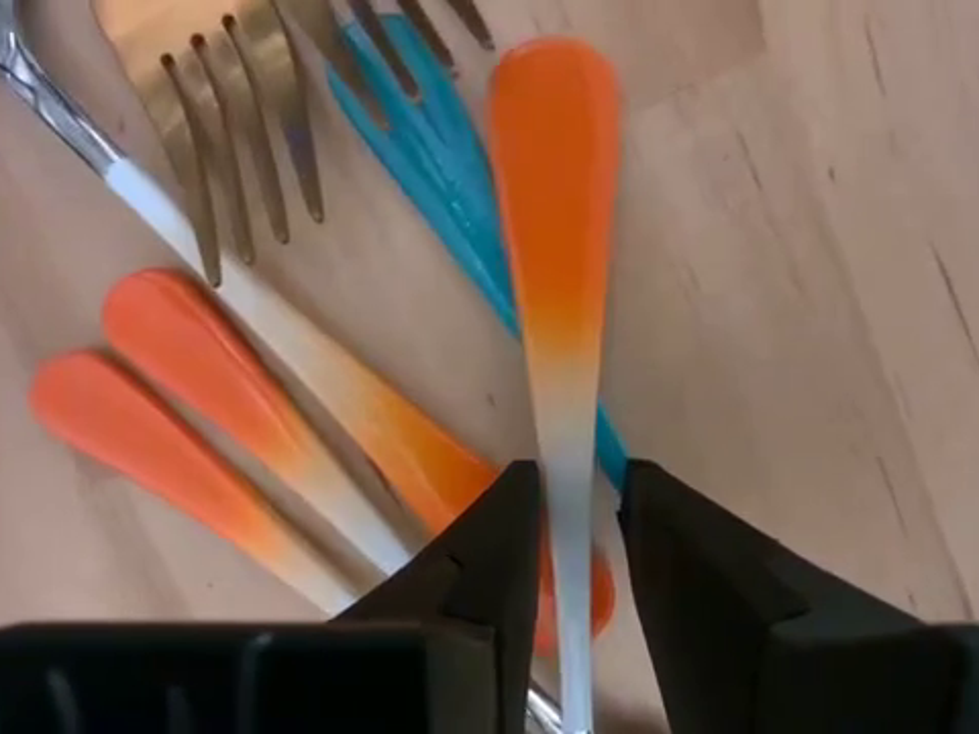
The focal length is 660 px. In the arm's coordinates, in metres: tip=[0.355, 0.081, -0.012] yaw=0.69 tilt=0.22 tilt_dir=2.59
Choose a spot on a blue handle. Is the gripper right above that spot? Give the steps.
Blue handle: at (431, 174)
Spot straight below the gripper: (592, 483)
Gap right in the picture ≈ -0.025 m
Gap up in the picture ≈ 0.049 m
Picture right, in the arm's axes = (cos(yaw), sin(yaw)) = (cos(0.69), sin(0.69)) = (0.771, 0.637)
Picture up, in the arm's axes = (-sin(yaw), cos(yaw)) = (-0.637, 0.771)
Move = gap right × picture right + gap up × picture up = -0.025 × (0.771, 0.637) + 0.049 × (-0.637, 0.771) = (-0.050, 0.022) m
New position = tip + move = (0.355, 0.081) + (-0.050, 0.022) = (0.305, 0.103) m
Length of the move = √((-0.050)² + 0.022²) = 0.055 m
Lined up (within 0.02 m)? 0.055 ≥ 0.02, so no
